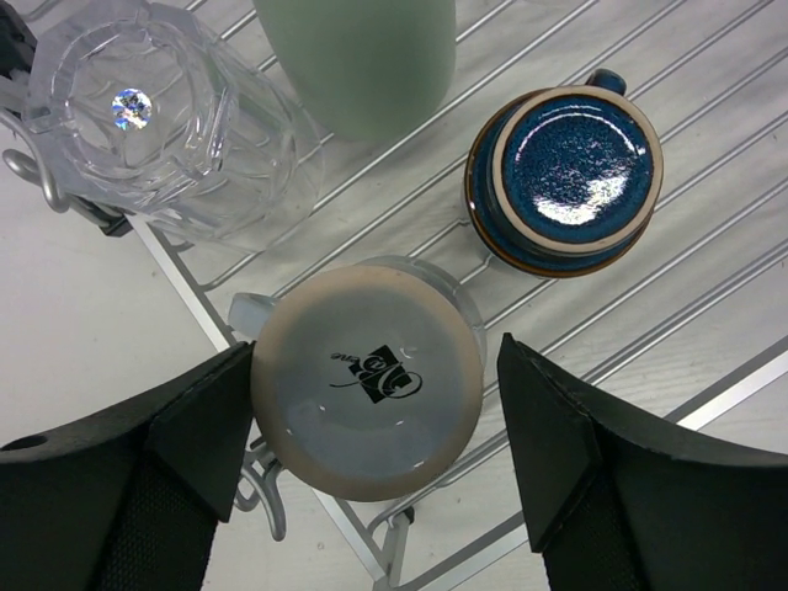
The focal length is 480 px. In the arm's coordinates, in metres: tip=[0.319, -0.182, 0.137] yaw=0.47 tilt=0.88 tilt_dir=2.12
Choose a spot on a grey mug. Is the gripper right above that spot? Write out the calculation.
Grey mug: pixel (367, 382)
Spot straight below the gripper: (375, 378)
Gap right in the picture ≈ -0.001 m
Gap up in the picture ≈ 0.000 m
Picture right, in the arm's axes = (cos(yaw), sin(yaw)) = (cos(0.47), sin(0.47)) = (0.892, 0.453)
Picture up, in the arm's axes = (-sin(yaw), cos(yaw)) = (-0.453, 0.892)
Move = gap right × picture right + gap up × picture up = -0.001 × (0.892, 0.453) + 0.000 × (-0.453, 0.892) = (-0.001, 0.000) m
Goal = tip + move = (0.319, -0.182) + (-0.001, 0.000) = (0.318, -0.182) m
Distance to move = √((-0.001)² + 0.000²) = 0.001 m
Lined up (within 0.02 m)? 0.001 < 0.02, so yes
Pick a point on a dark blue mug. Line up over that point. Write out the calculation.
Dark blue mug: pixel (565, 179)
Spot straight below the gripper: (375, 378)
Gap right in the picture ≈ 0.058 m
Gap up in the picture ≈ 0.060 m
Picture right, in the arm's axes = (cos(yaw), sin(yaw)) = (cos(0.47), sin(0.47)) = (0.892, 0.453)
Picture up, in the arm's axes = (-sin(yaw), cos(yaw)) = (-0.453, 0.892)
Move = gap right × picture right + gap up × picture up = 0.058 × (0.892, 0.453) + 0.060 × (-0.453, 0.892) = (0.025, 0.080) m
Goal = tip + move = (0.319, -0.182) + (0.025, 0.080) = (0.344, -0.102) m
Distance to move = √(0.025² + 0.080²) = 0.084 m
Lined up before the move (within 0.02 m)? 0.084 ≥ 0.02, so no
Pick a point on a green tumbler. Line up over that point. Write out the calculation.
Green tumbler: pixel (357, 56)
Spot straight below the gripper: (375, 378)
Gap right in the picture ≈ -0.006 m
Gap up in the picture ≈ 0.101 m
Picture right, in the arm's axes = (cos(yaw), sin(yaw)) = (cos(0.47), sin(0.47)) = (0.892, 0.453)
Picture up, in the arm's axes = (-sin(yaw), cos(yaw)) = (-0.453, 0.892)
Move = gap right × picture right + gap up × picture up = -0.006 × (0.892, 0.453) + 0.101 × (-0.453, 0.892) = (-0.051, 0.087) m
Goal = tip + move = (0.319, -0.182) + (-0.051, 0.087) = (0.268, -0.095) m
Distance to move = √((-0.051)² + 0.087²) = 0.101 m
Lined up before the move (within 0.02 m)? 0.101 ≥ 0.02, so no
